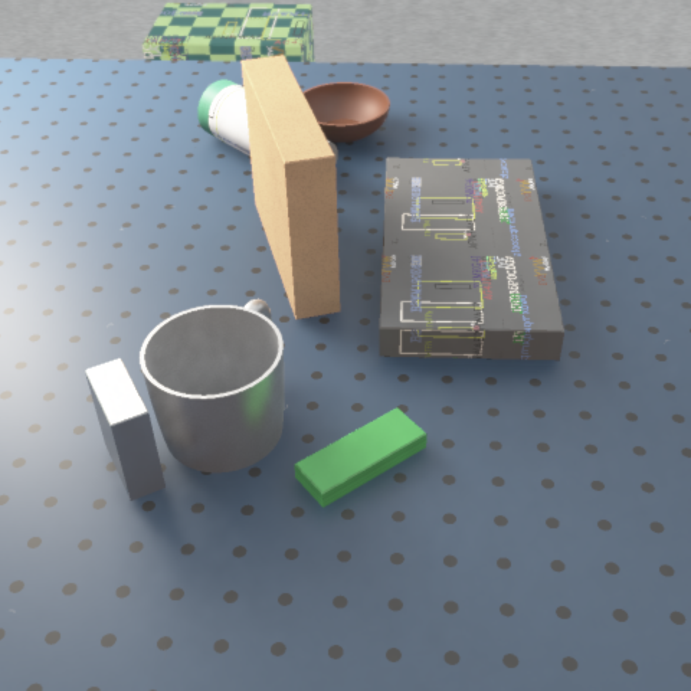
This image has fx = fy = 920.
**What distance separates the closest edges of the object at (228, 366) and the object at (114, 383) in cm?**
0.7 cm.

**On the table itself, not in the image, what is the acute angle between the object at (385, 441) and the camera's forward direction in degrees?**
55 deg.

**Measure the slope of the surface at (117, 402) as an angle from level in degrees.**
0 deg.

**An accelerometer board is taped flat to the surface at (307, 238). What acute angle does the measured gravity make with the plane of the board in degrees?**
0 deg.

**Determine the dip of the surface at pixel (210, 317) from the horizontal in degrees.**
89 deg.

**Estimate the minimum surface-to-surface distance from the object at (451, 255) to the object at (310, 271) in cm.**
2.7 cm.

